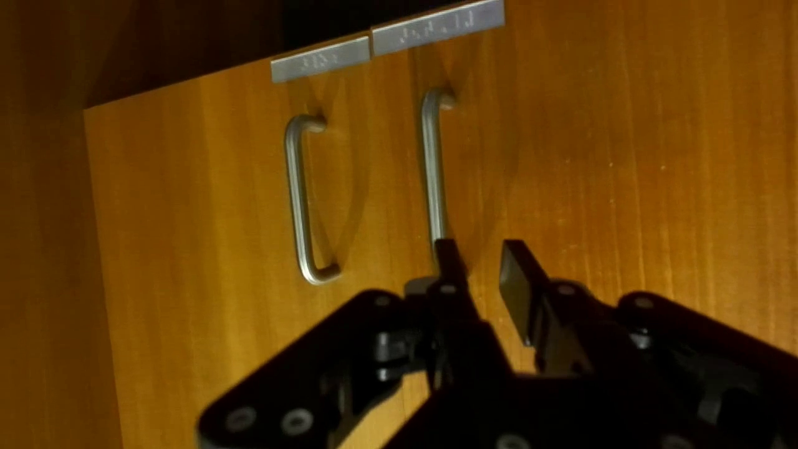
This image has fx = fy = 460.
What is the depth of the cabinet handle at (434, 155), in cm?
23.0
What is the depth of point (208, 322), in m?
0.36
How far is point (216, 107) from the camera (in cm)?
33.3
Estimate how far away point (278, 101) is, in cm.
30.6
